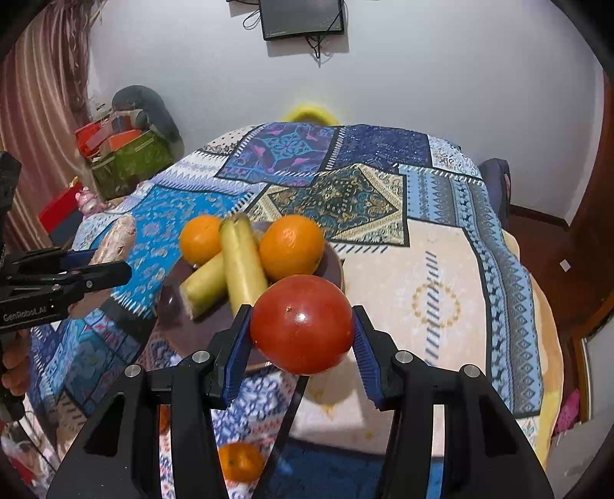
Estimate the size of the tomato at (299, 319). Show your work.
True size ≈ 4.6 cm
Endpoints: (268, 288), (340, 361)
Apparent size = √((340 - 268)² + (361 - 288)²) = 103 px
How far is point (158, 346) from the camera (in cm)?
19.6
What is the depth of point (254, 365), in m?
0.164
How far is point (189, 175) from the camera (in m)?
0.451
